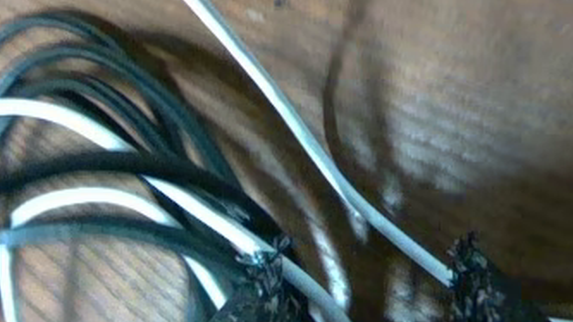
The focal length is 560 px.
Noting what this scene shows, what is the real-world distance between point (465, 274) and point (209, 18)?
86 millimetres

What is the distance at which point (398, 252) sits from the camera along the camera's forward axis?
11.4 centimetres

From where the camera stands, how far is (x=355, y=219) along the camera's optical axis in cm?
11.8

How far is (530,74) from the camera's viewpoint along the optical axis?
99mm

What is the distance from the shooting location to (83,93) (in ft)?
0.517

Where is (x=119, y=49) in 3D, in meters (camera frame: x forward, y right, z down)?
(0.152, -0.044, -0.030)

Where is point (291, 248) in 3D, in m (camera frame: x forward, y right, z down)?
(0.126, 0.002, 0.019)

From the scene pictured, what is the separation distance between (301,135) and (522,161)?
4.7cm

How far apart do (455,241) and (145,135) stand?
82mm

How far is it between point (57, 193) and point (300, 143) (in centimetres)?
7.4

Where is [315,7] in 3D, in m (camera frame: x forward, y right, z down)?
(0.122, 0.007, -0.034)

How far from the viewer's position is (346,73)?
11.9 cm

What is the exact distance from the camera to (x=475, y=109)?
0.344 ft

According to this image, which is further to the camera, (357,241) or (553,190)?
(357,241)

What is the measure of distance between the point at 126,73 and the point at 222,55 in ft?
0.094

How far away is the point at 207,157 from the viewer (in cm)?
13.6

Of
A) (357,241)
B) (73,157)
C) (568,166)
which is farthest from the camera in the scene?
(73,157)

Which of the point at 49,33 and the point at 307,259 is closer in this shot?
the point at 307,259

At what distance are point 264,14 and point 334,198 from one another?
4.6 cm

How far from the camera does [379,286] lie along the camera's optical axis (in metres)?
0.116

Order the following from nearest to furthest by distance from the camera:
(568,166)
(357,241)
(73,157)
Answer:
(568,166) → (357,241) → (73,157)

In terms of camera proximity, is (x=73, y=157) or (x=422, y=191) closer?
(x=422, y=191)

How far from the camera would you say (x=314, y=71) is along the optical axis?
4.84 inches
